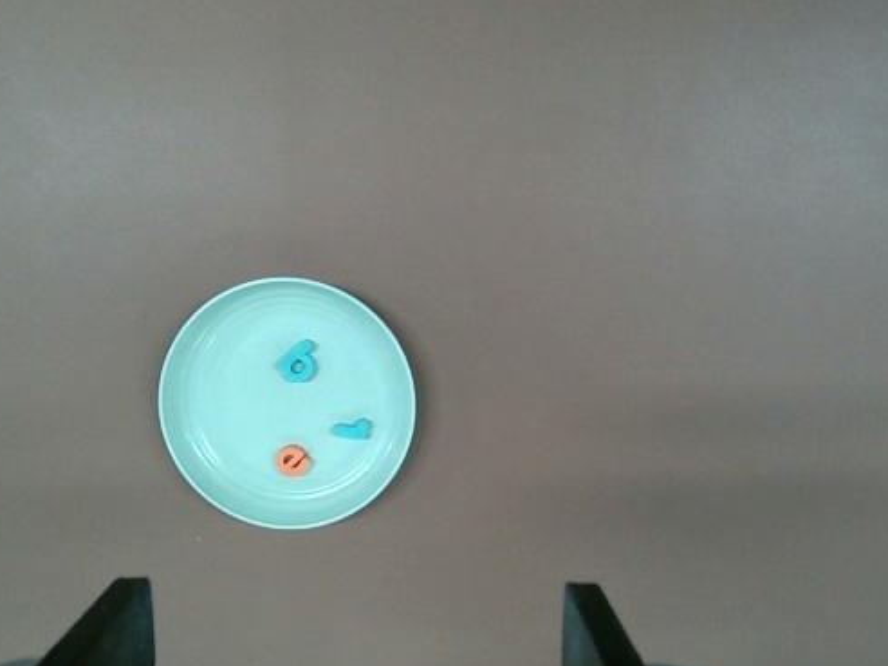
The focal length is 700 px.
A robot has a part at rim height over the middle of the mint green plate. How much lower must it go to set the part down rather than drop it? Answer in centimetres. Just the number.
1.9
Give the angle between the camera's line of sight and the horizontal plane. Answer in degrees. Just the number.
83
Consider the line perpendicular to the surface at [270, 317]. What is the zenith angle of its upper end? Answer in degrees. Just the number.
9
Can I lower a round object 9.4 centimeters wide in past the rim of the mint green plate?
yes
